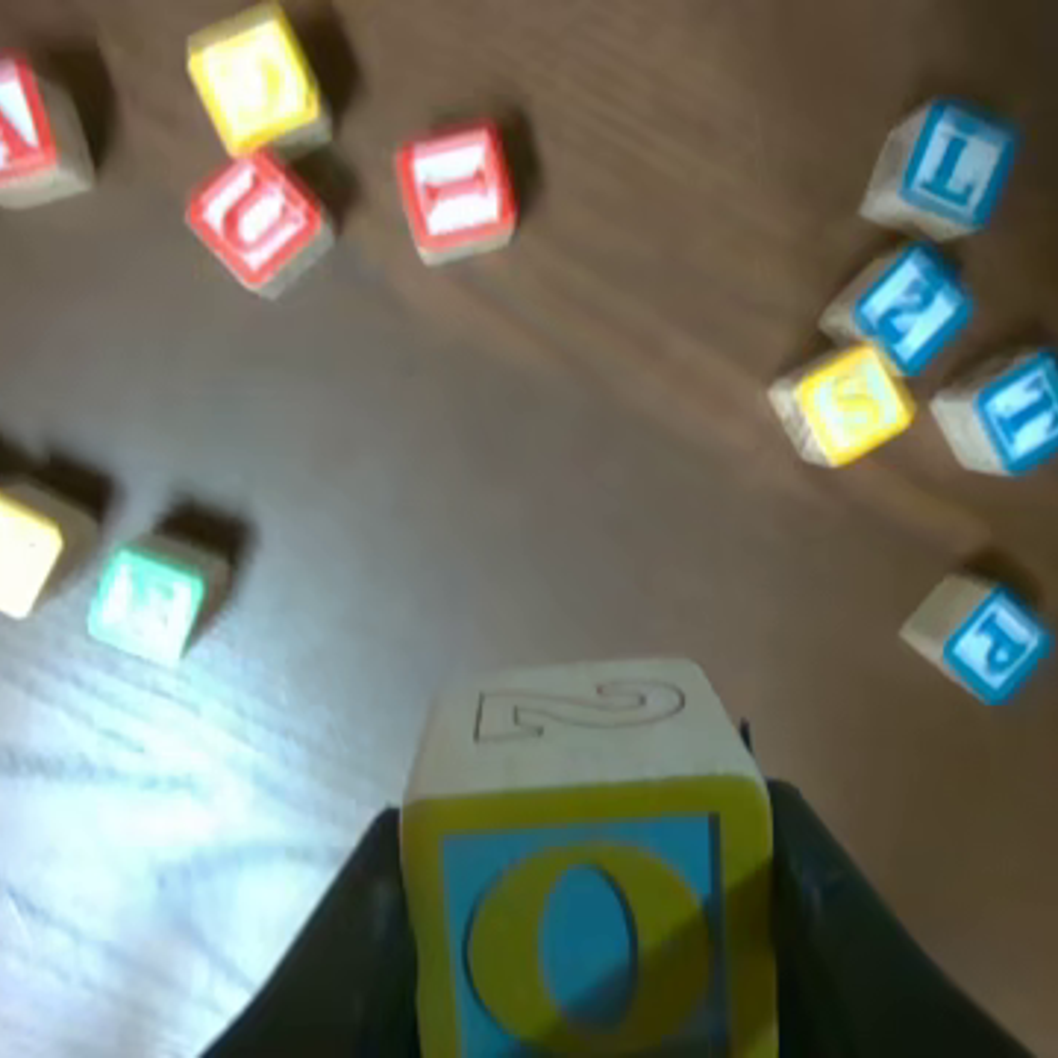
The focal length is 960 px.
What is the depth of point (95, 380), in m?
0.313
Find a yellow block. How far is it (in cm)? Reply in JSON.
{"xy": [1, 545], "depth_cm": 29.0}
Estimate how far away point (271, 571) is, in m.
0.327
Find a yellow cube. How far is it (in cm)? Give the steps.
Position in the image: (839, 398)
Opposite edges: (820, 358), (866, 450)
Size in pixels = sqrt((866 - 820)**2 + (450 - 358)**2) = 103 px
Actual size ~ 3.3 cm
Distance from the camera = focal length * actual size / size in pixels = 960 * 3.3 / 103 = 30.8 cm
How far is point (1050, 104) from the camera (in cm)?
32.5
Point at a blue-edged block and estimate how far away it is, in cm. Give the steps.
Position in the image: (903, 307)
Opposite edges: (861, 273), (940, 352)
Size in pixels = sqrt((940 - 861)**2 + (352 - 273)**2) = 112 px
Actual size ~ 3.6 cm
Distance from the camera = focal length * actual size / size in pixels = 960 * 3.6 / 112 = 30.9 cm
